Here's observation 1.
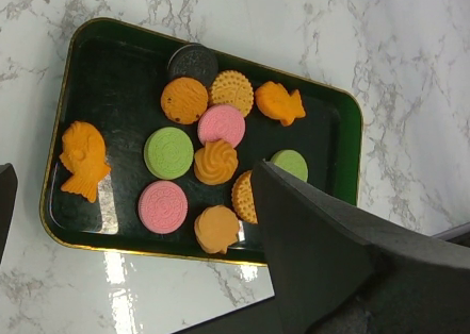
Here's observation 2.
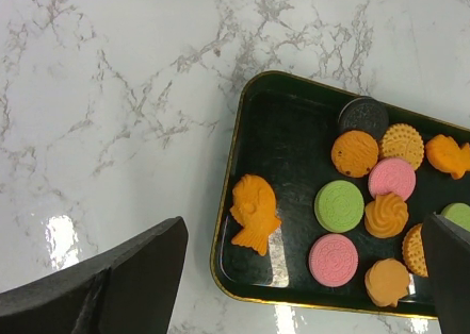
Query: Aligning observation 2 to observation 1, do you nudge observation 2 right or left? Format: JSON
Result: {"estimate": "left"}
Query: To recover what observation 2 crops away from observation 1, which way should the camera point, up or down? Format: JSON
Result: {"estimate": "down"}
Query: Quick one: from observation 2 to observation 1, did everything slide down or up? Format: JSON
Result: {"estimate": "up"}
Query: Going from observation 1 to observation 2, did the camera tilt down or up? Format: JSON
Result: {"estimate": "up"}
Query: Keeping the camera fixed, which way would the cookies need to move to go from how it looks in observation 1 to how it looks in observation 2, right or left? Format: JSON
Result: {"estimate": "right"}
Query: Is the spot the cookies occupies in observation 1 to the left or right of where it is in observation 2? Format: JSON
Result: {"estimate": "left"}
